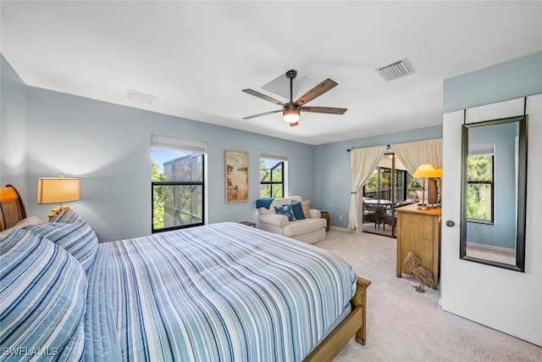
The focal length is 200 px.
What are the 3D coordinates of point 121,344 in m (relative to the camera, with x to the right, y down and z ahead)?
(-0.60, 0.66, 0.81)

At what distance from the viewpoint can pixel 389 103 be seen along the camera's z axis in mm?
2867

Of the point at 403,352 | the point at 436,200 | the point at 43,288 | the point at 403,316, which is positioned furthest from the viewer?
the point at 436,200

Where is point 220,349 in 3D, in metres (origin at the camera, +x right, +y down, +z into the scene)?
(-0.22, 0.74, 0.89)

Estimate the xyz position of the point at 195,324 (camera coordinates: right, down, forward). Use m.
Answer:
(-0.35, 0.66, 0.92)

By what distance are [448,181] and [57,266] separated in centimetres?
316

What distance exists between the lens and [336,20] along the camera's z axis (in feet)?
4.64

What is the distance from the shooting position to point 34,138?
2.36 m

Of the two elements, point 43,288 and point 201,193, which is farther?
point 201,193

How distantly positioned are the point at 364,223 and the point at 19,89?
683 cm

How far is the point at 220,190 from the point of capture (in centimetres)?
402

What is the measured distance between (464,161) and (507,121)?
0.44 m

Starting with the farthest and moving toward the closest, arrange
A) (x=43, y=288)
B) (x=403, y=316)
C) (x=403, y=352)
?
(x=403, y=316) → (x=403, y=352) → (x=43, y=288)

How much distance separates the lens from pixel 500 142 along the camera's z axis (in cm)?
191

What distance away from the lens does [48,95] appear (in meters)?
2.44

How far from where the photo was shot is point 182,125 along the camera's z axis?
3.51m

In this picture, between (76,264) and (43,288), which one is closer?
(43,288)

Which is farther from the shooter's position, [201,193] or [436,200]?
[201,193]

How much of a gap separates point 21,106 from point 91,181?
1.01 m

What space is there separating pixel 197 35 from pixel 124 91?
153 cm

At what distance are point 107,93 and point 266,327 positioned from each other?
123 inches

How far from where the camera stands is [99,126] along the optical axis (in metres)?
2.76

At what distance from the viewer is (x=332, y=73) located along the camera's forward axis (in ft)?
6.84
